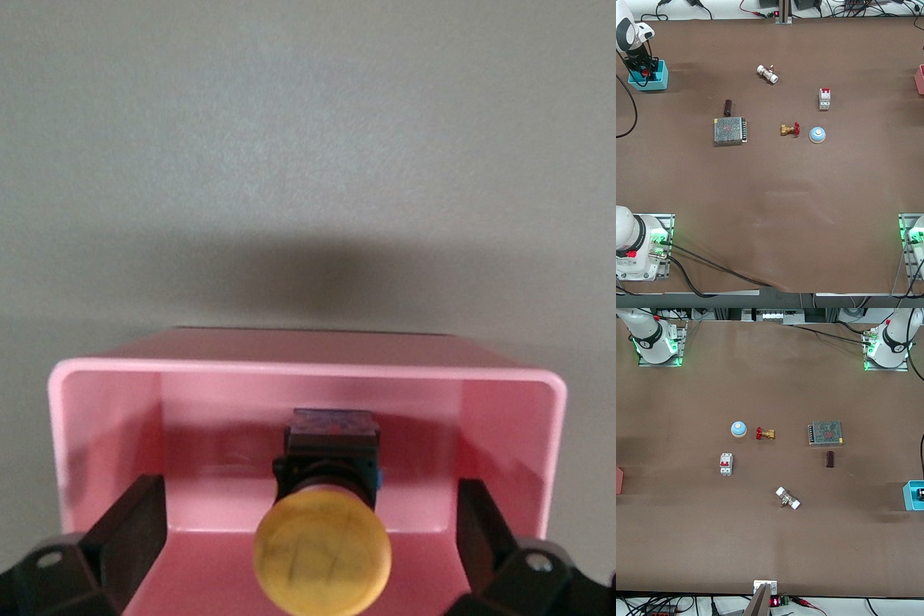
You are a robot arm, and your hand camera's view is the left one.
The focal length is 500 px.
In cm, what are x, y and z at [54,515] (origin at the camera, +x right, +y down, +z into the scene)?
(-10.8, 8.9, 22.0)

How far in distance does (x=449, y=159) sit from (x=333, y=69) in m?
0.057

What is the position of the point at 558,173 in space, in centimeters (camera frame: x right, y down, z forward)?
(10.2, -5.5, 19.4)

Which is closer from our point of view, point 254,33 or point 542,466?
point 542,466

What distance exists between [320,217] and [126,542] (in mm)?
128

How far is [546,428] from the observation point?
5.66 inches

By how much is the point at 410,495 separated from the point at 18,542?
0.563ft

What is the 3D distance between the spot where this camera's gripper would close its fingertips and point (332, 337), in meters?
0.058

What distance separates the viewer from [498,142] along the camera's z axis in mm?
192

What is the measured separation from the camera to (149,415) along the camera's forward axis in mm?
197

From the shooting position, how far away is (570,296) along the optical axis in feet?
0.665

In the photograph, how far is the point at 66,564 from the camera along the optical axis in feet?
0.355

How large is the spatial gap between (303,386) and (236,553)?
2.99 inches

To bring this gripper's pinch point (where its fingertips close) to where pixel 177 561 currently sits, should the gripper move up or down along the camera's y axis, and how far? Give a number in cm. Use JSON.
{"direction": "down", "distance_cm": 4.3}

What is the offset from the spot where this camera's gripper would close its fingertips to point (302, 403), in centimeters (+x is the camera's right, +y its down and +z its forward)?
(-0.5, -2.0, 4.7)

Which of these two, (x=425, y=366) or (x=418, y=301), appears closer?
(x=425, y=366)

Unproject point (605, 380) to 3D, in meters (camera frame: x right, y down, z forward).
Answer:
(0.133, 0.032, 0.209)

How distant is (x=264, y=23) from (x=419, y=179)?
0.269 feet

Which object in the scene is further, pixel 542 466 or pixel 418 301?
pixel 418 301

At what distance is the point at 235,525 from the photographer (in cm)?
22.1

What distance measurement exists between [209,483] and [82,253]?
0.355 feet

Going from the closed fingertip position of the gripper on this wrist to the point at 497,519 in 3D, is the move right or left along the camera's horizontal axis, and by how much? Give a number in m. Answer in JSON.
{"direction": "right", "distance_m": 0.044}

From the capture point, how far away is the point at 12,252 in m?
0.201

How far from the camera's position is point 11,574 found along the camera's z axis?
11.3 cm

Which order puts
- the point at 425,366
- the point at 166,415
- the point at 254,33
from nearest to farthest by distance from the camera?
the point at 425,366 → the point at 254,33 → the point at 166,415

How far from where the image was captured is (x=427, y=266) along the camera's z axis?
0.201 m

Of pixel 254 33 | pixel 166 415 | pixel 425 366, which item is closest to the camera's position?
pixel 425 366
